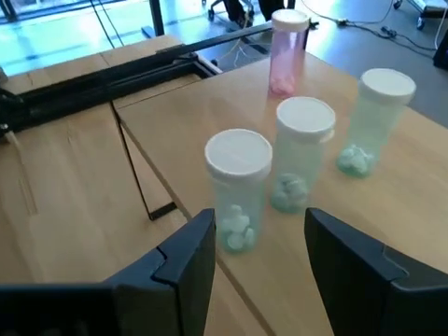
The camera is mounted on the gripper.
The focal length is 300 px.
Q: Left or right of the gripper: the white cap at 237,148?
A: The answer is left.
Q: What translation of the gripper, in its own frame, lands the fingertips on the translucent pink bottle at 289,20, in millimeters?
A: The hand-frame displacement from the fingertips to the translucent pink bottle at 289,20 is 26 millimeters to the right, 78 millimeters up and 135 millimeters forward.
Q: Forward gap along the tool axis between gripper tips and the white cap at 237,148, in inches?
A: 0.7 inches.
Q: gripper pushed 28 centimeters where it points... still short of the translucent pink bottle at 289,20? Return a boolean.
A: false
